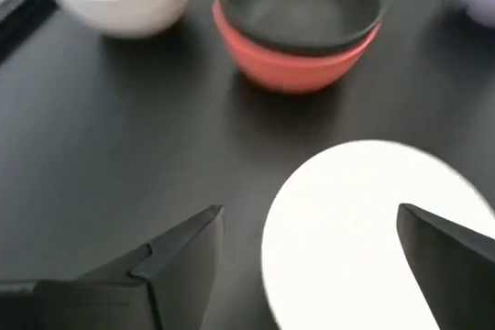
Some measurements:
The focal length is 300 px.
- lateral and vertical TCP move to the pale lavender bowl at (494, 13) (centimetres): right 24.9, up 11.2
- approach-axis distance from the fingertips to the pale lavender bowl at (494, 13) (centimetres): 31.3
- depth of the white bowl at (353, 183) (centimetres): 22.3
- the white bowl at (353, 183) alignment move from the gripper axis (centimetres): right 4.0, down 3.2
